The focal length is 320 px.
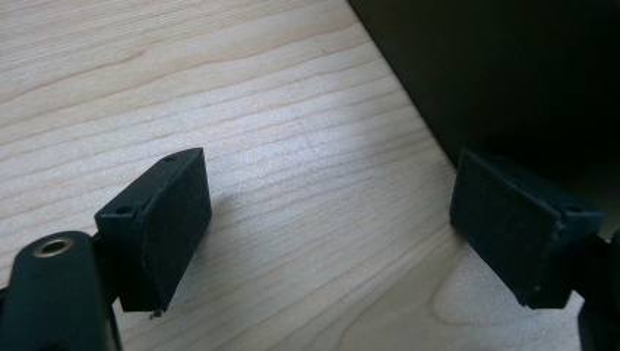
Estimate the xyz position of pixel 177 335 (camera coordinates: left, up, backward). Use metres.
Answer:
(0.037, -0.044, -0.087)

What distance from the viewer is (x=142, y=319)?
88 millimetres

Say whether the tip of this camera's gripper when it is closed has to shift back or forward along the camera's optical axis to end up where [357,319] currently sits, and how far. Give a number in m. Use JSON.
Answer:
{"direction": "back", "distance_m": 0.022}

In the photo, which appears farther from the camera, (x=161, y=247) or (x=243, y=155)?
(x=243, y=155)

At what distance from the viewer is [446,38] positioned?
89 mm

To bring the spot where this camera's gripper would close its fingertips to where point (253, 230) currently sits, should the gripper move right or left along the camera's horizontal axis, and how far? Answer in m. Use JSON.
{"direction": "left", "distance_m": 0.028}

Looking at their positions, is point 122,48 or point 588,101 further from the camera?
point 122,48

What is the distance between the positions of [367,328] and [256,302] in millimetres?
32

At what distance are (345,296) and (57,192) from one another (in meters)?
0.10

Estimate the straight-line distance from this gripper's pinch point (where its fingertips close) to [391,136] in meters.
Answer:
0.03

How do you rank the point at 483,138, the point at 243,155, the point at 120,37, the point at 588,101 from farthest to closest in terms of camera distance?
the point at 120,37, the point at 243,155, the point at 483,138, the point at 588,101

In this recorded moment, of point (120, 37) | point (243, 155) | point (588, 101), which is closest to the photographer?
point (588, 101)

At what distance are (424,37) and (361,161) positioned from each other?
0.04 metres

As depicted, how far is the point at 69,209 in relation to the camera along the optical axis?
0.331 ft

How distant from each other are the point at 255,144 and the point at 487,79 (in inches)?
2.89

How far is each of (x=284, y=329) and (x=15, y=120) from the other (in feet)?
0.40

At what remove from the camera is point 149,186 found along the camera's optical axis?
0.228 feet

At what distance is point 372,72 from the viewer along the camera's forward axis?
126 mm

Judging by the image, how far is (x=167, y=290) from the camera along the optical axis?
0.07 m

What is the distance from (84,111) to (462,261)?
14.1 centimetres

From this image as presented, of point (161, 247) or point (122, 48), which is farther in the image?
point (122, 48)

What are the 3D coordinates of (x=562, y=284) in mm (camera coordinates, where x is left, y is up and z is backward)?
(-49, -21, -61)

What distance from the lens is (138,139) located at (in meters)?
0.11

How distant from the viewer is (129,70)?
125 millimetres

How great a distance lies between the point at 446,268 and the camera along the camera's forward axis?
95 mm

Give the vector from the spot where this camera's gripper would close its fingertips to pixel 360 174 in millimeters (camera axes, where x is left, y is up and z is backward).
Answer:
(-7, 2, 4)

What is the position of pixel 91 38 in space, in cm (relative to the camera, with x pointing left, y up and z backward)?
(9.1, 5.7, -13.2)
